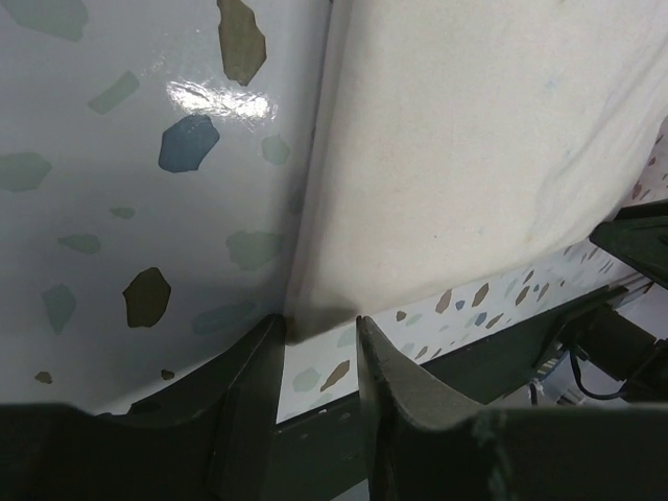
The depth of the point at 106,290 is 10 cm.
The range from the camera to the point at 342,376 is 21 cm.
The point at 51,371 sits 11 cm from the camera.
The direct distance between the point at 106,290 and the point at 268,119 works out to 6 cm.
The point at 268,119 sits 10 cm from the camera.
